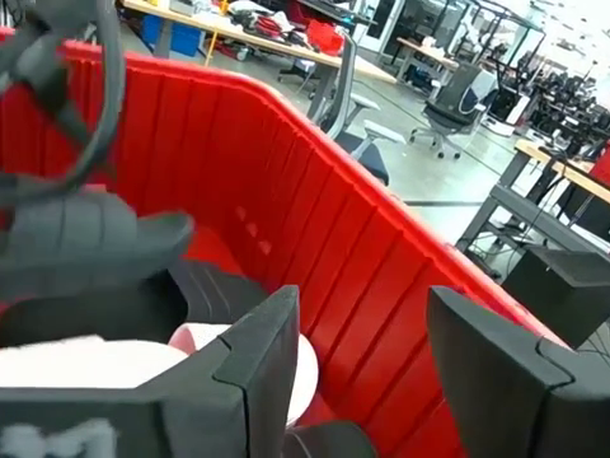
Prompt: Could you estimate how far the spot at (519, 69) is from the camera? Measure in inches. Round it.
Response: Close to 202 in.

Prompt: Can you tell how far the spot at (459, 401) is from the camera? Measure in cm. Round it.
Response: Maybe 8 cm.

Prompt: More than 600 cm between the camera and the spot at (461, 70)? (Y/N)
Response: N

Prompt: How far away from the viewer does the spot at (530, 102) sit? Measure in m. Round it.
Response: I'd estimate 5.16 m.

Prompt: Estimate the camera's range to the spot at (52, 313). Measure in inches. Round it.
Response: The depth is 13 in.

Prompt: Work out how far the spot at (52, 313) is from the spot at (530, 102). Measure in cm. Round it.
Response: Looks like 600 cm.

